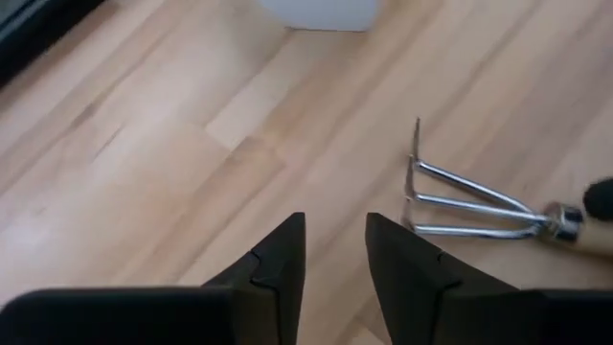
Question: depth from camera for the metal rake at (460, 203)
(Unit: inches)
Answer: 5.1 in.

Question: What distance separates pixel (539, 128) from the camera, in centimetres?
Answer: 13.6 cm.

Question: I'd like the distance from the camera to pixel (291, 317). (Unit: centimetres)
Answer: 8.0 cm.

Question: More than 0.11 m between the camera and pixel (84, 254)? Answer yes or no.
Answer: Yes.

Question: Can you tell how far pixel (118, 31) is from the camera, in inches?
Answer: 7.8 in.

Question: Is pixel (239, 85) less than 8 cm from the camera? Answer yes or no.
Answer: No.

